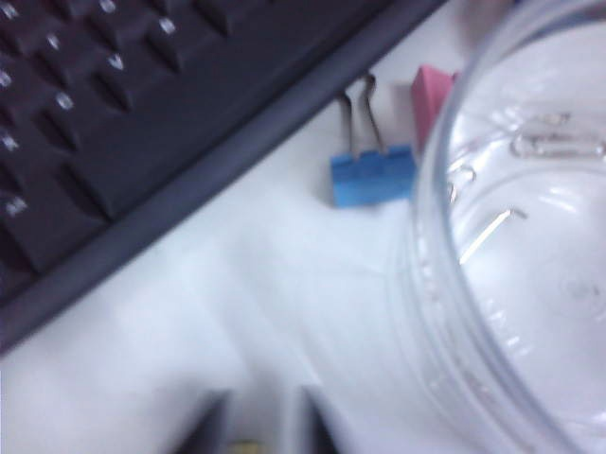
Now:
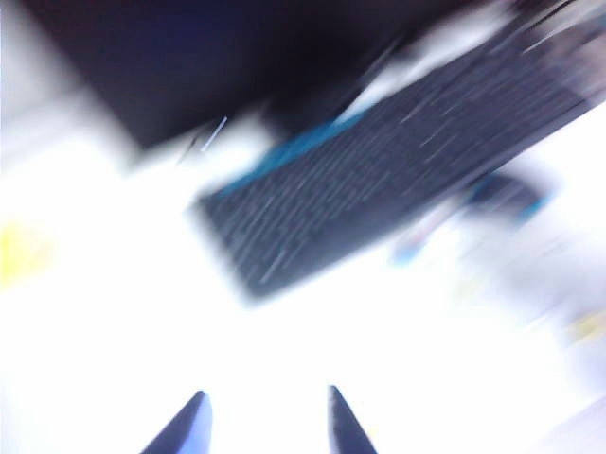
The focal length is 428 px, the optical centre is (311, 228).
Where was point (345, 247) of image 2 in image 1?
[176, 174]
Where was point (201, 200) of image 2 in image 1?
out of view
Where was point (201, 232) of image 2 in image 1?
out of view
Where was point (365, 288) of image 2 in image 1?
[259, 288]
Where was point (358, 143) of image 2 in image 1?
out of view
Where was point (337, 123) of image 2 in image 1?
out of view
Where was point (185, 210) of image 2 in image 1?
out of view
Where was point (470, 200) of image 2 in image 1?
out of view
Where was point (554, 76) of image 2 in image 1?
out of view
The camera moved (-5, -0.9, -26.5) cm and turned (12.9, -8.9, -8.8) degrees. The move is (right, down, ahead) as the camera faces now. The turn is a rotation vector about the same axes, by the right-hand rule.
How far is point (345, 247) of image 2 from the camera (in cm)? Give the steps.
In image 1: (176, 174)
Lens distortion: small
Corrected for the turn = (176, 174) rotated by (-12.9, 8.9, 8.8) degrees = (249, 257)
Shift in x = 249 - 345 = -96 px
Pixels from centre = 249 - 311 = -62 px
Depth = (focal length * move right - pixels from centre * move ahead) / shift = (428 * (-5) - (-62) * (-26.5)) / (-96) = (-2140 - 1643) / (-96) = -3783 / (-96) = 39.4 cm
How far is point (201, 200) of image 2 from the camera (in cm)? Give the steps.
In image 1: out of view, so can't triangulate
Depth by eye ~ 43.6 cm
